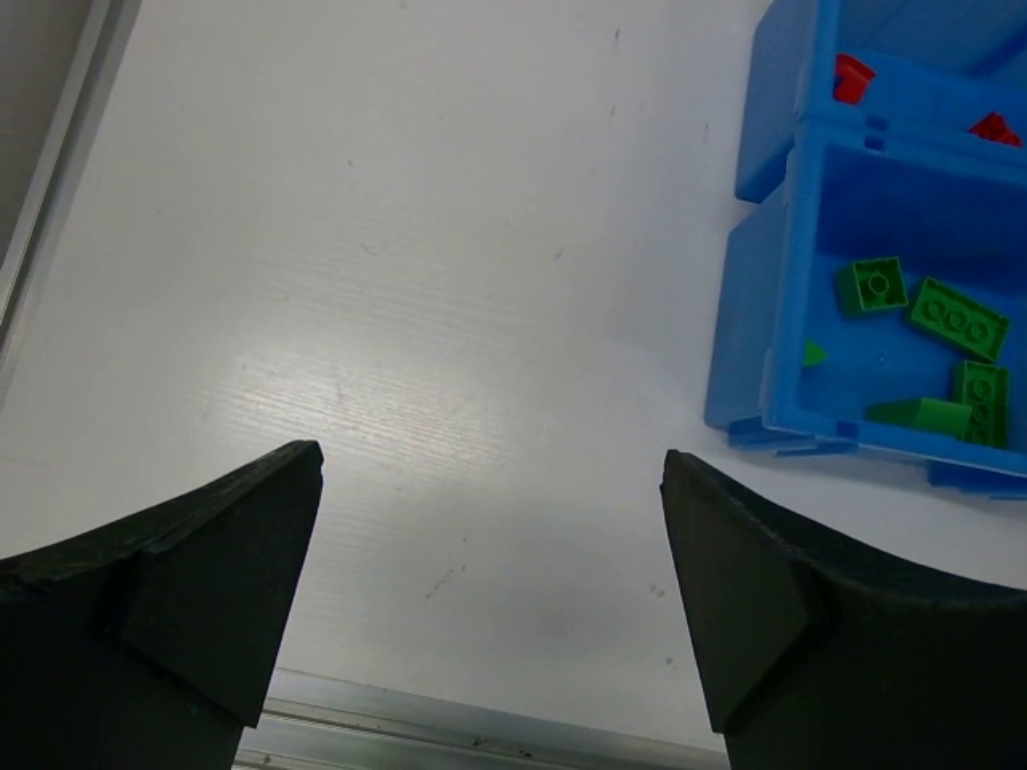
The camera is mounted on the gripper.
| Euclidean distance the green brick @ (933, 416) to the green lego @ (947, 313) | 91 millimeters |
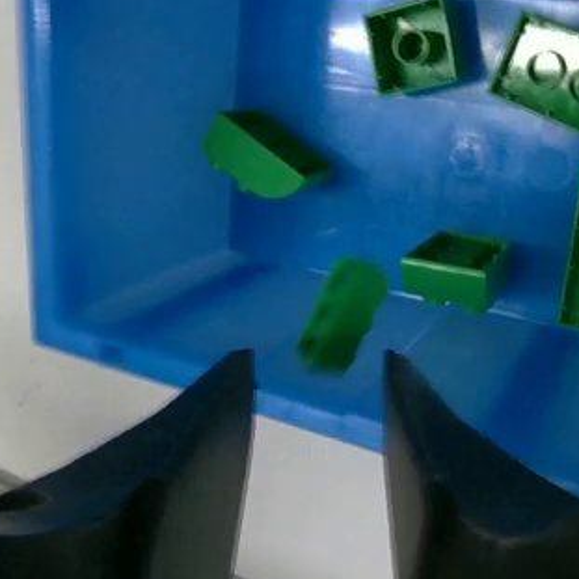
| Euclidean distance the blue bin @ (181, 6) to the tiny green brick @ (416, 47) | 91 millimeters |
